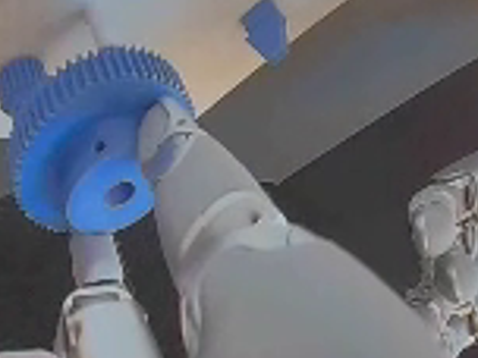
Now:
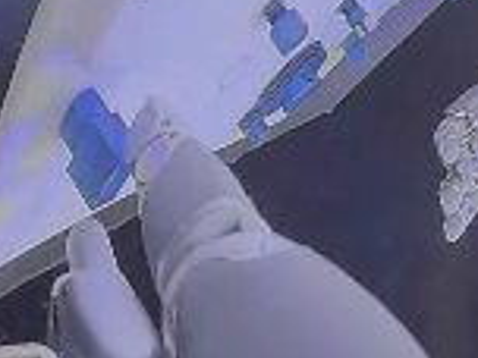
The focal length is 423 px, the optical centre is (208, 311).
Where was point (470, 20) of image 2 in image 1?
[461, 120]
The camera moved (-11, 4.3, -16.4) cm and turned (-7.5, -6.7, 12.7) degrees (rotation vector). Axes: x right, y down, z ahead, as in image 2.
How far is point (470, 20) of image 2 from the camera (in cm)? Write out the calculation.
Same point in image 1: (461, 120)
Lens distortion: too large to triangulate
Depth ≈ 68.8 cm
